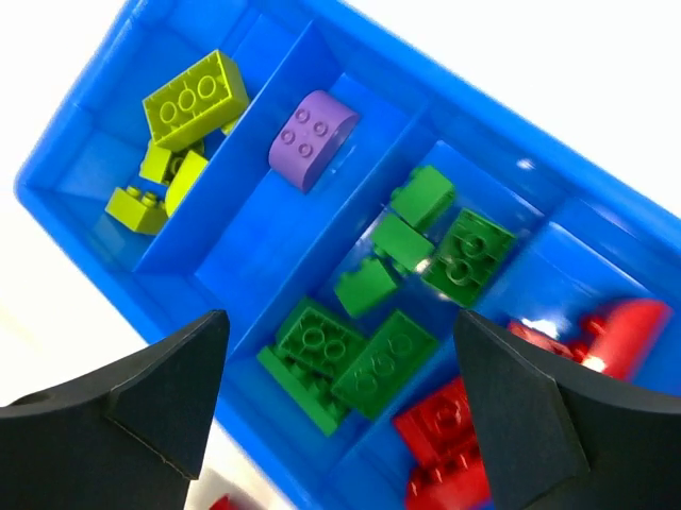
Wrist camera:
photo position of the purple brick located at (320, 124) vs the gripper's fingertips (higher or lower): Higher.
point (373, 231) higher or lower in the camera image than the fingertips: Higher.
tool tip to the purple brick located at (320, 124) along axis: 6in.
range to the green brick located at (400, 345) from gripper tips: 4in.
